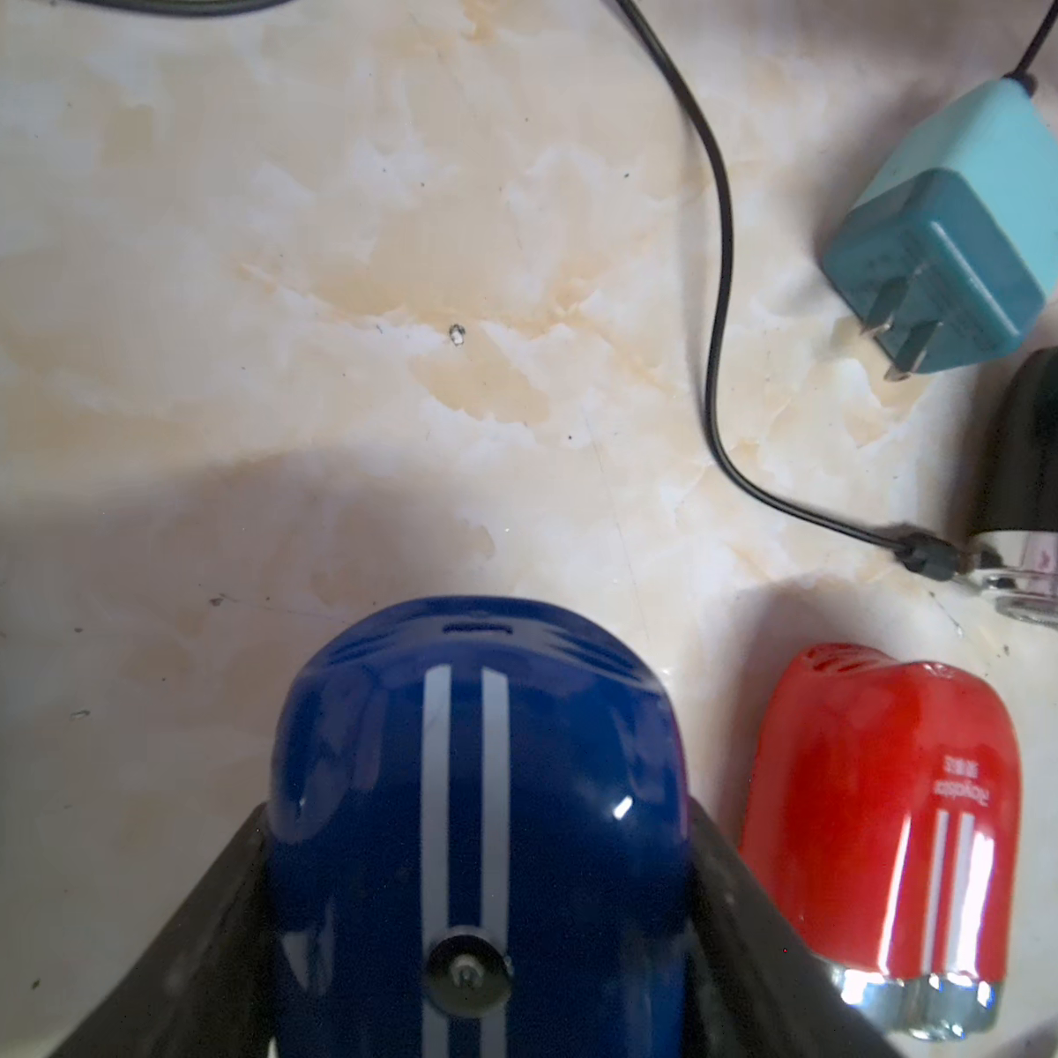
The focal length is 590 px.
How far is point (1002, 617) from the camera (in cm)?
16.3
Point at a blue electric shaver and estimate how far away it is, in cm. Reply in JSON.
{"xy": [471, 734], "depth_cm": 6.7}
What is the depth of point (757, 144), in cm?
14.0
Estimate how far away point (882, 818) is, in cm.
11.1
